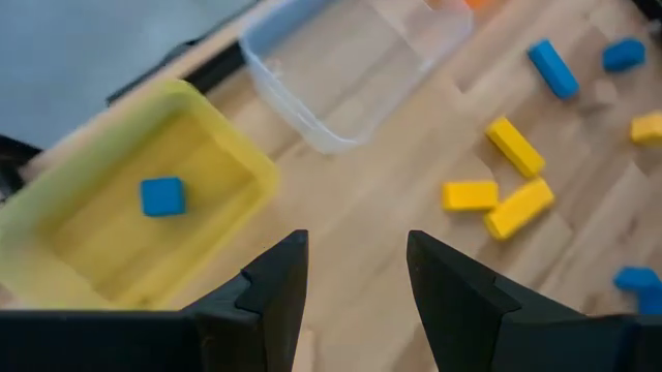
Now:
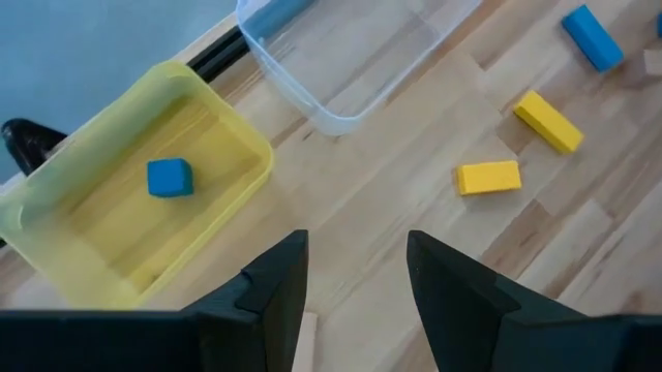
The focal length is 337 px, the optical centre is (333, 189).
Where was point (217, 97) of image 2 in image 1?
[217, 113]
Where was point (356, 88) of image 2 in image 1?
[348, 107]
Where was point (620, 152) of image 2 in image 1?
[577, 170]
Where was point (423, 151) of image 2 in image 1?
[411, 169]
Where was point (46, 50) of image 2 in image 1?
out of view
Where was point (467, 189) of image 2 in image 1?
[451, 204]
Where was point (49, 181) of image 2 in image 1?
[32, 202]
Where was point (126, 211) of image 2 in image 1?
[114, 231]
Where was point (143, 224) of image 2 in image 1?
[132, 245]
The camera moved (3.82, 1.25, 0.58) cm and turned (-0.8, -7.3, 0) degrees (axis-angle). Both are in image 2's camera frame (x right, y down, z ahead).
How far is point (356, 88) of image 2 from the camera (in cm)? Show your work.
Same point in image 1: (348, 107)
Lens distortion: small
Corrected for the turn = (348, 107) rotated by (0.8, 7.3, 0) degrees = (392, 101)
Parallax in x = 392 - 356 = 36 px
Pixels from centre = 392 - 333 = 59 px
Depth = (focal length · move right - pixels from centre · move ahead) / parallax = (337 · 3.82 - 59 · 0.58) / 36 = (1287.34 - 34.22) / 36 = 1253.12 / 36 = 34.8 cm
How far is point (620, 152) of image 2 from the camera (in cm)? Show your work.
Same point in image 1: (577, 170)
Lens distortion: small
Corrected for the turn = (577, 170) rotated by (0.8, 7.3, 0) degrees = (650, 163)
Parallax in x = 650 - 620 = 30 px
Pixels from centre = 650 - 333 = 317 px
Depth = (focal length · move right - pixels from centre · move ahead) / parallax = (337 · 3.82 - 317 · 0.58) / 30 = (1287.34 - 183.86) / 30 = 1103.48 / 30 = 36.8 cm
